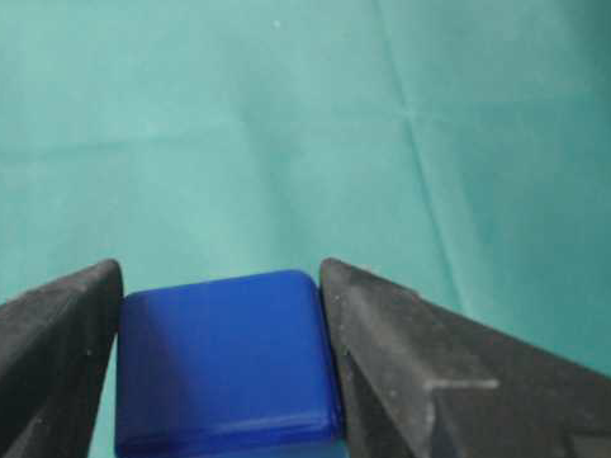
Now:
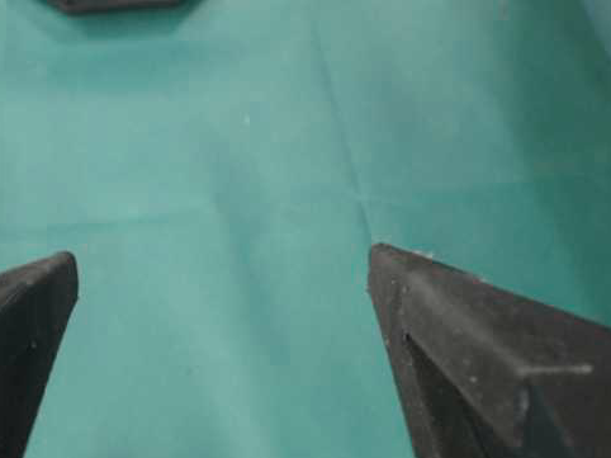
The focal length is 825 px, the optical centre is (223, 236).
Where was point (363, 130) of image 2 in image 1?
[409, 33]
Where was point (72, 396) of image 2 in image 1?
hidden
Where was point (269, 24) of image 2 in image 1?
out of view
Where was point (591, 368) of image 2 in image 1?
on the gripper
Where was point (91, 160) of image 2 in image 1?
[102, 70]
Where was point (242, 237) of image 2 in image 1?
[273, 160]
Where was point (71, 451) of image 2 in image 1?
hidden
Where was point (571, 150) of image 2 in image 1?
out of view
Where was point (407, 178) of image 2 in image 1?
[459, 90]
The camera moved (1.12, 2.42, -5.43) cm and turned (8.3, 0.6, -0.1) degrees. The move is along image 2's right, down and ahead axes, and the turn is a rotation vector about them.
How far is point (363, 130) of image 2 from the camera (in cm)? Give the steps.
Same point in image 1: (409, 33)
Lens distortion: small
With the camera's turn undone = (409, 33) rotated by (-8.3, -0.6, 0.1) degrees = (396, 157)
Shift in x = 396 - 363 = 33 px
Pixels from centre = 396 - 223 = 173 px
Depth = (focal length × move right - pixels from centre × move ahead) / shift = (825 × 1.12 - 173 × (-5.43)) / 33 = (924 - (-939.39)) / 33 = 1863.39 / 33 = 56.5 cm
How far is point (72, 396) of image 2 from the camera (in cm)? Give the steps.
Same point in image 1: hidden, so can't triangulate
Estimated depth ≈ 45.8 cm
